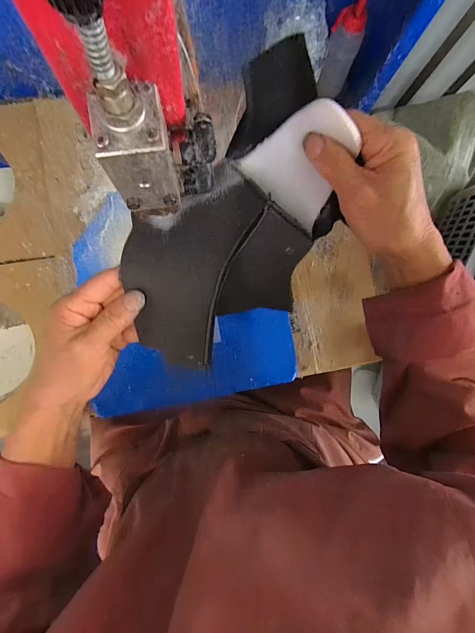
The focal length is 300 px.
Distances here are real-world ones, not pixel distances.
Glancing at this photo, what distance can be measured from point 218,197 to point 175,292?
91 mm

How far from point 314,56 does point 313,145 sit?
0.861 feet

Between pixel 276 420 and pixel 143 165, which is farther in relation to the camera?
pixel 276 420

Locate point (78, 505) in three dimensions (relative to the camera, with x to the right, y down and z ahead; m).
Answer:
(-0.154, 0.183, 0.294)

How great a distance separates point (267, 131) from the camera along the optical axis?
23.8cm

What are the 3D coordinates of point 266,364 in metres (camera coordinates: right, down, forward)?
(0.044, 0.072, 0.457)

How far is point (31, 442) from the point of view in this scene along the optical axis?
252mm

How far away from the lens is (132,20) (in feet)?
0.399

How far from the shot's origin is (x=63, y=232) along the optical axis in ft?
1.456

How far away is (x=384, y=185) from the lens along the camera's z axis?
22.4 centimetres

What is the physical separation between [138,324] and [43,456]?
0.453ft

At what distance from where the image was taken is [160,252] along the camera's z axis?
10.65 inches

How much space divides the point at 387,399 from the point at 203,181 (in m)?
0.292

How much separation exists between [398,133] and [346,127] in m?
0.037

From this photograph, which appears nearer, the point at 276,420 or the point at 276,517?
the point at 276,517

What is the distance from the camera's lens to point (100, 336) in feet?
0.829

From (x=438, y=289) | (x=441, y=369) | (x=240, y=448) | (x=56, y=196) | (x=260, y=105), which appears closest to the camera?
(x=260, y=105)

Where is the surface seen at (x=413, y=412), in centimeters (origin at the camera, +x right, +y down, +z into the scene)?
(17.6, 9.6, 30.4)

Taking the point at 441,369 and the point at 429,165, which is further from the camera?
the point at 429,165

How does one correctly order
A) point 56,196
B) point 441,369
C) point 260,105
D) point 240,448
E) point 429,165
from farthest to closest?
point 429,165 → point 56,196 → point 240,448 → point 441,369 → point 260,105

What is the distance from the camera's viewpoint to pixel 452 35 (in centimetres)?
52.5

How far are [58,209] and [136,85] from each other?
372 mm

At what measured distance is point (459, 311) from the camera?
9.39 inches
